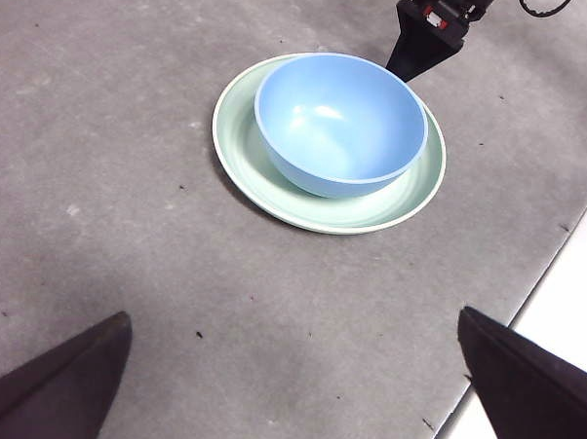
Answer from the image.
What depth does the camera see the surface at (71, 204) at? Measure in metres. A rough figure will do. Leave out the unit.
0.33
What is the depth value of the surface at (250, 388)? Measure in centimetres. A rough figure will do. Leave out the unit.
28
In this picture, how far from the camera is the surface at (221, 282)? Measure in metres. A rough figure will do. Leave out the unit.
0.32
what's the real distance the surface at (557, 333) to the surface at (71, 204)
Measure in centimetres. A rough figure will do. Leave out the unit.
37
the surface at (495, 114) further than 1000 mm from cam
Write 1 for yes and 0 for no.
0
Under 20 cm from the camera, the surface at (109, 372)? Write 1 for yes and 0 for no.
1
